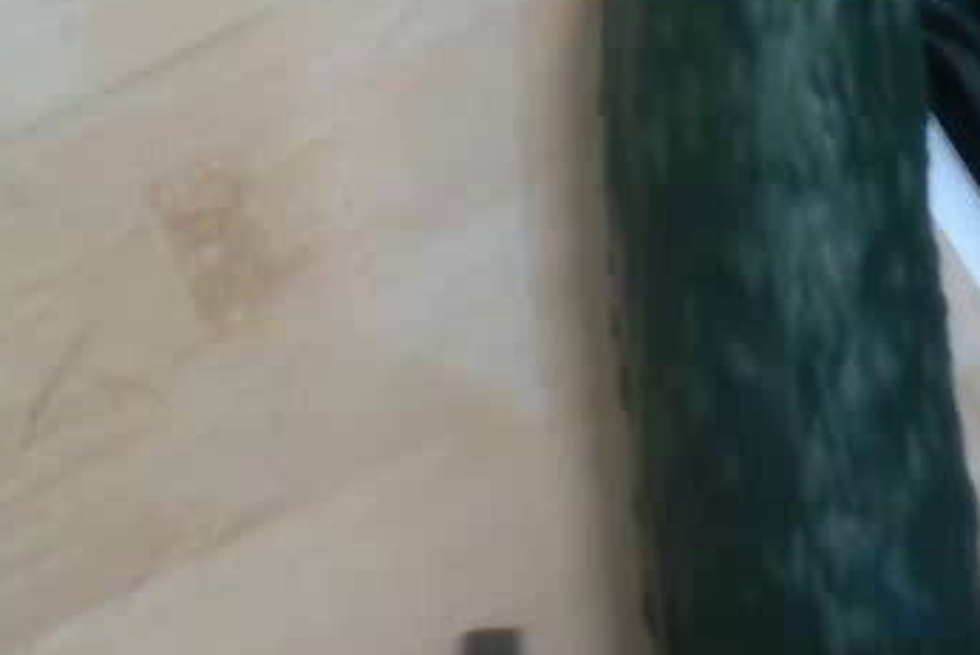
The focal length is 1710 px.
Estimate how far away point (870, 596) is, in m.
0.176
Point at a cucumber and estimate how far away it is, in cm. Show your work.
Position in the image: (817, 602)
Opposite edges: (625, 368), (945, 328)
Size in pixels = sqrt((945 - 625)**2 + (368 - 328)**2) = 322 px
Actual size ~ 3.6 cm
Depth = focal length * actual size / size in pixels = 1710 * 3.6 / 322 = 19.1 cm
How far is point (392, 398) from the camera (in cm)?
22.1
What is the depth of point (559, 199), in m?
0.227
